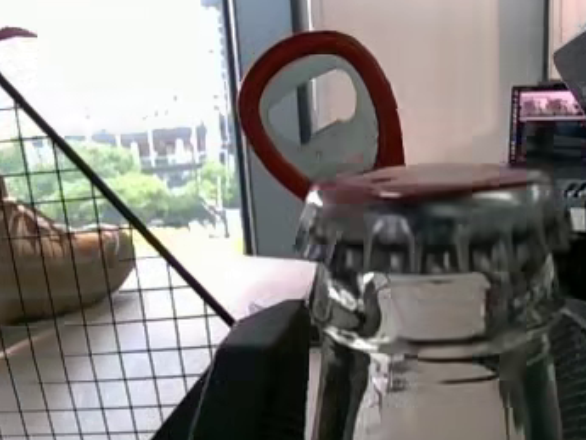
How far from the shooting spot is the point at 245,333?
0.085 m

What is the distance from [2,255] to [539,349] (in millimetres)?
580

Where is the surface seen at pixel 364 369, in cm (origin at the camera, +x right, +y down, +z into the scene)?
(0.8, 1.8, 7.7)

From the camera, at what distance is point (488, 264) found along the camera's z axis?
0.071m

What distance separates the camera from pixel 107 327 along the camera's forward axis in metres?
0.538

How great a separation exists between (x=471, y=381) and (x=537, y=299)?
12 millimetres

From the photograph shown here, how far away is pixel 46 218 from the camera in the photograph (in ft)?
2.044

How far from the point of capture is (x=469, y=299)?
72 millimetres

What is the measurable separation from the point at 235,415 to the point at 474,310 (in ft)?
0.093

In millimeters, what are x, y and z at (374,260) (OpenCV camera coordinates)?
(9, 5, 74)

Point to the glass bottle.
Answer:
[439, 423]

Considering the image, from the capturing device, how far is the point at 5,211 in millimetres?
587

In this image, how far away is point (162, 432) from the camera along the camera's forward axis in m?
0.073

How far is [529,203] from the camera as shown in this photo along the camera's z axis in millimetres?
73

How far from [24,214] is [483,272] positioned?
59.1 centimetres
